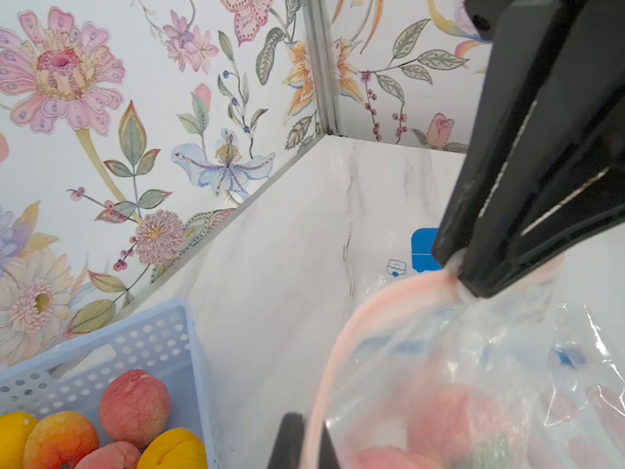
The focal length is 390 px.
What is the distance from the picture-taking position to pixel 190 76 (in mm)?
604

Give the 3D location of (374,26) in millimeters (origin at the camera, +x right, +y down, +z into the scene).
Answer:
(117, -375, 732)

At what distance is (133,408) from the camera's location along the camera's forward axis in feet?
1.22

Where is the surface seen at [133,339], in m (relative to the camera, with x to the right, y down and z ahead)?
(-0.197, 0.107, 0.424)

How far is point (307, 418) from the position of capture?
0.09m

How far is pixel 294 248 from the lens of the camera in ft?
1.92

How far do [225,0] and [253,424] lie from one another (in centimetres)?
59.2

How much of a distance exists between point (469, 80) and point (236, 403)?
2.047 ft

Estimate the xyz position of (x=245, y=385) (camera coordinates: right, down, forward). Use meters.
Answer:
(-0.075, 0.155, 0.429)

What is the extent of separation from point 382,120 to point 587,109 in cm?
78.1

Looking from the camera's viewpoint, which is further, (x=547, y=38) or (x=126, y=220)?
(x=126, y=220)

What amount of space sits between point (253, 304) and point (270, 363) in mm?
93

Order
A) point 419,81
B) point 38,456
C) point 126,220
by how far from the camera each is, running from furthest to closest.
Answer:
point 419,81 > point 126,220 > point 38,456

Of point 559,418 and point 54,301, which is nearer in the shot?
point 559,418

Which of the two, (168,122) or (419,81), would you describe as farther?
(419,81)

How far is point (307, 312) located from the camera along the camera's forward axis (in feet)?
1.61

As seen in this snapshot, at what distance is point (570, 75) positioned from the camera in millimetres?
94

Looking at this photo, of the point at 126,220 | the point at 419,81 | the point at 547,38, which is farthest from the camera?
the point at 419,81

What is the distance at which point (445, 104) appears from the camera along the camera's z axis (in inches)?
29.07

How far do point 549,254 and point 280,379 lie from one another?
36.1 centimetres

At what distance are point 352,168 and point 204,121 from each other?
0.28m

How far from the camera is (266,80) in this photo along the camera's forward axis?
74.1 centimetres

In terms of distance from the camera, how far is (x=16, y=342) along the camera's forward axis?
1.573ft
